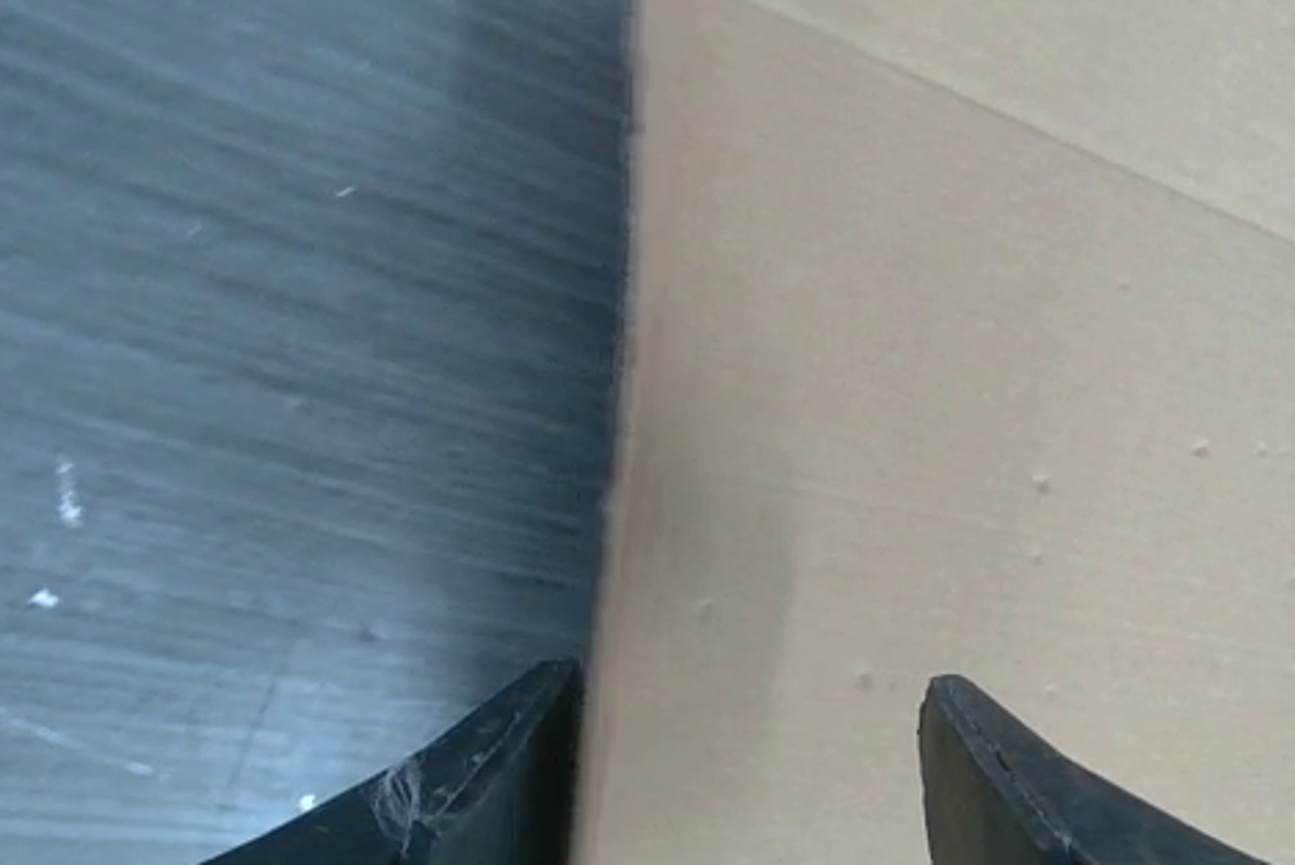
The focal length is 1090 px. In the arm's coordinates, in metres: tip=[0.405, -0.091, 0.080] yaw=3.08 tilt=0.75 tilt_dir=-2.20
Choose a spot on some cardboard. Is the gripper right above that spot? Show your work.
Cardboard: at (1034, 385)
Where the gripper would land: (594, 561)
Error right in the picture ≈ 0.098 m
Error up in the picture ≈ 0.030 m
Picture right, in the arm's axes = (cos(yaw), sin(yaw)) = (cos(3.08), sin(3.08)) = (-0.998, 0.062)
Picture up, in the arm's axes = (-sin(yaw), cos(yaw)) = (-0.062, -0.998)
Move = error right * picture right + error up * picture up = 0.098 * (-0.998, 0.062) + 0.030 * (-0.062, -0.998) = (-0.100, -0.024) m
New position = tip + move = (0.405, -0.091) + (-0.100, -0.024) = (0.305, -0.115) m
Length of the move = sqrt((-0.100)^2 + (-0.024)^2) = 0.103 m
Lined up (within 0.02 m)? 0.103 >= 0.02, so no
